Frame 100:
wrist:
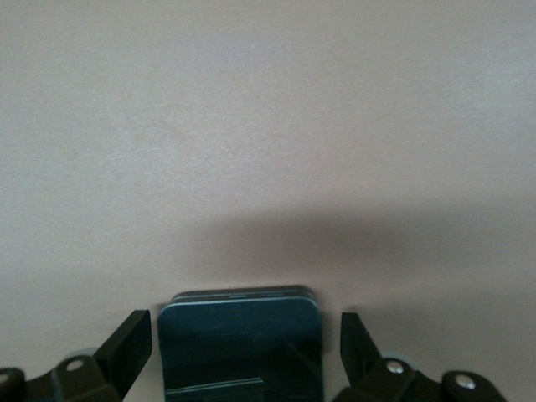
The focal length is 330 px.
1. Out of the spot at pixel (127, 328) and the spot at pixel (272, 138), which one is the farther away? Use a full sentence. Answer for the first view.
Of the spot at pixel (127, 328) and the spot at pixel (272, 138), the more remote from the camera is the spot at pixel (272, 138).
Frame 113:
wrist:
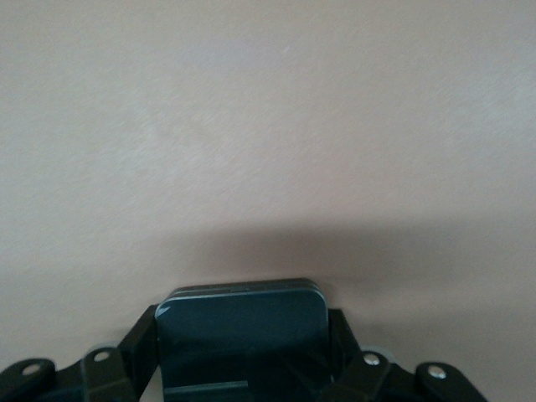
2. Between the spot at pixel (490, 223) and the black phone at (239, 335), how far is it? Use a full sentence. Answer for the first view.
As the crow flies, the black phone at (239, 335) to the spot at pixel (490, 223) is 128 mm.
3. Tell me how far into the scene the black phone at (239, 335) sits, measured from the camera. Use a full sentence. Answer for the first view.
The distance between the lens and the black phone at (239, 335) is 144 mm.
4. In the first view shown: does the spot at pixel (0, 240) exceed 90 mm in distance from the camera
Yes
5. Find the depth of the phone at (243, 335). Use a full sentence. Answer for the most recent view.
The distance between the lens and the phone at (243, 335) is 134 mm.
